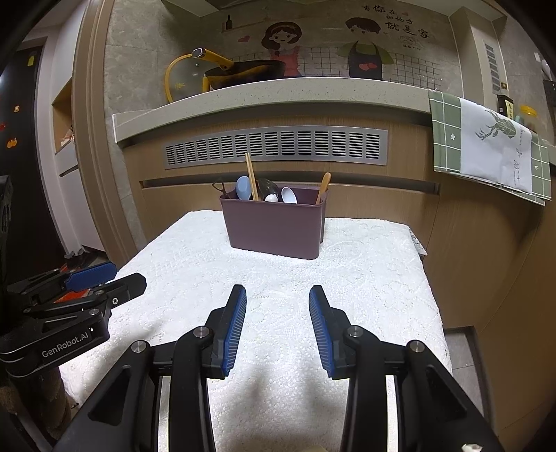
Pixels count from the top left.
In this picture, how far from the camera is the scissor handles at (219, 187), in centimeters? roughly 54.6 cm
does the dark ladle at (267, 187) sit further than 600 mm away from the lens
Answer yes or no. no
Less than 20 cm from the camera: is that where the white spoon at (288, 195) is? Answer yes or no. no
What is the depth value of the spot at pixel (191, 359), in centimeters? roughly 6.2 cm
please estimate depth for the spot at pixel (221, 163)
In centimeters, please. roughly 50.6 cm
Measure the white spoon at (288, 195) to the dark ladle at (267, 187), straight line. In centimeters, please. roughly 4.4 cm
